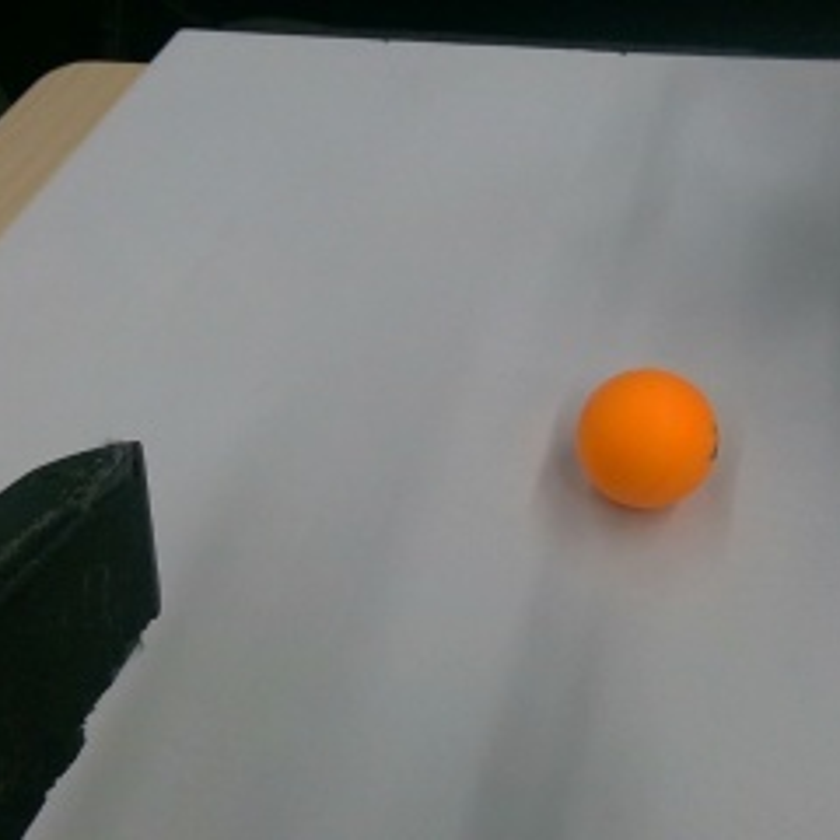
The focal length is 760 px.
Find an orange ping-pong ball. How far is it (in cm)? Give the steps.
Pixel: (649, 425)
Edges: (647, 369), (647, 509)
Apparent size = 509 - 369 = 140 px
Physical size ≈ 3.9 cm
Distance = focal length × physical size / apparent size = 760 × 3.9 / 140 = 21.2 cm
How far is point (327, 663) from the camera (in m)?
0.22
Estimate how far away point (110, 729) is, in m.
0.21
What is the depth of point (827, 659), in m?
0.20
